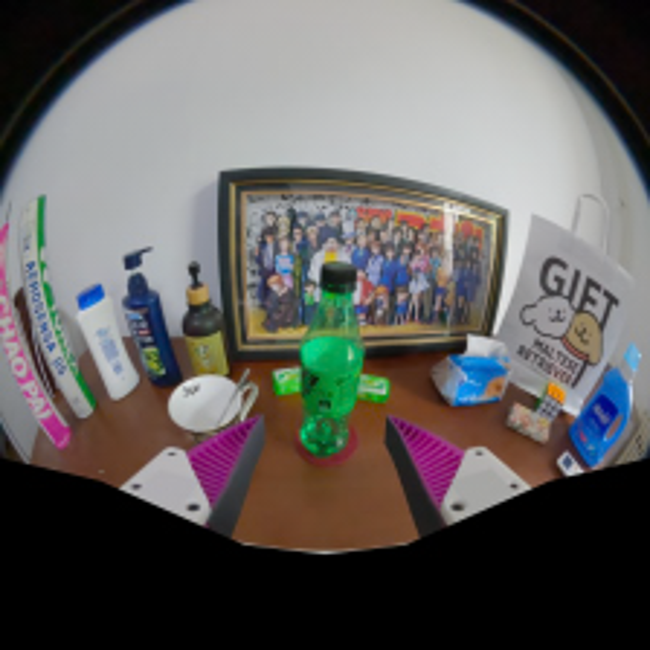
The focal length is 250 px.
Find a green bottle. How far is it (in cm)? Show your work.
Location: (332, 352)
Opposite edges: (303, 359), (361, 359)
Size in pixels = 361 - 303 = 58 px
Real size ≈ 5.3 cm
Depth = focal length * real size / size in pixels = 250 * 5.3 / 58 = 22.8 cm
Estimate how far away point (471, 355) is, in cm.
37.5
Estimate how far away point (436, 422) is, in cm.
36.8
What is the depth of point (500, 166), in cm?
42.2
